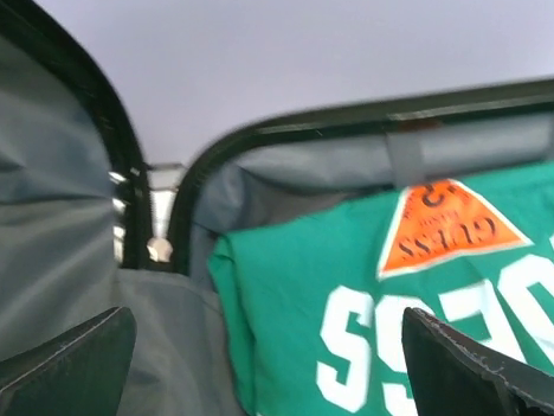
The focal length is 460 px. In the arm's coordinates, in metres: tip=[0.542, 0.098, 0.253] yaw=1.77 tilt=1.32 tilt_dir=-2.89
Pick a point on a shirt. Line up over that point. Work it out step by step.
Shirt: at (474, 311)
Spot straight below the gripper: (320, 397)
Gap right in the picture ≈ 0.100 m
Gap up in the picture ≈ 0.047 m
Picture right, in the arm's axes = (cos(yaw), sin(yaw)) = (cos(1.77), sin(1.77)) = (-0.198, 0.980)
Picture up, in the arm's axes = (-sin(yaw), cos(yaw)) = (-0.980, -0.198)
Move = gap right × picture right + gap up × picture up = 0.100 × (-0.198, 0.980) + 0.047 × (-0.980, -0.198) = (-0.066, 0.089) m
Goal = tip + move = (0.542, 0.098) + (-0.066, 0.089) = (0.476, 0.187) m
Length of the move = √((-0.066)² + 0.089²) = 0.111 m
Lined up to begin with (within 0.02 m)? 0.111 ≥ 0.02, so no
